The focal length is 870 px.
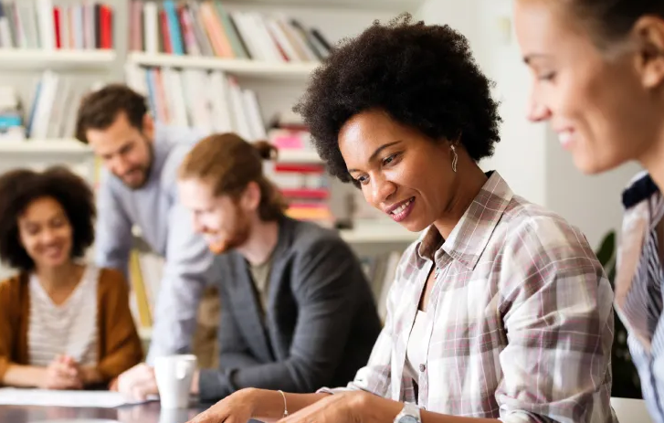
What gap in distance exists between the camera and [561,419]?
42.4 inches

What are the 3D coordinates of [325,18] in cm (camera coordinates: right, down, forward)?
(-3, -87, 397)

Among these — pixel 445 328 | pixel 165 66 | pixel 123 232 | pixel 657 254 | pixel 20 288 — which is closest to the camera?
pixel 657 254

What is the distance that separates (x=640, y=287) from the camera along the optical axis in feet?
3.06

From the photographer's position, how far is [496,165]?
390 cm

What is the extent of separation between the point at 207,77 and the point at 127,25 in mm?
386

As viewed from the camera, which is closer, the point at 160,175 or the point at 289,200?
the point at 160,175

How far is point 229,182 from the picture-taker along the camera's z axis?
223cm

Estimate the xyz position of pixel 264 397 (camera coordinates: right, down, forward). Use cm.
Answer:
(-10, 28, 130)

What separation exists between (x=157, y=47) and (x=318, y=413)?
2.77 metres

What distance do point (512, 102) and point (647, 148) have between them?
2.90m

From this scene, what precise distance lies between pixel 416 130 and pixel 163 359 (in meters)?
0.73

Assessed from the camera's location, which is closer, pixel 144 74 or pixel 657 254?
pixel 657 254

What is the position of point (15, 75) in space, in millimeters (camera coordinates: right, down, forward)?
(-1347, -580, 3631)

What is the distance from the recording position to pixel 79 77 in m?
3.64

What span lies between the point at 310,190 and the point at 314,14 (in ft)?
2.82

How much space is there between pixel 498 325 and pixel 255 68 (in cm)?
255

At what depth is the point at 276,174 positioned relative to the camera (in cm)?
360

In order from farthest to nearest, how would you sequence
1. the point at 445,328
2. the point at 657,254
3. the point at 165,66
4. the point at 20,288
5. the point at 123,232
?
the point at 165,66 → the point at 123,232 → the point at 20,288 → the point at 445,328 → the point at 657,254

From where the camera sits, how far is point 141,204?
2.96m

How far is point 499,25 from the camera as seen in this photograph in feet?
12.4

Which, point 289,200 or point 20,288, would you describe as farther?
point 289,200

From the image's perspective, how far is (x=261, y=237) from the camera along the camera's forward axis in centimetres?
227
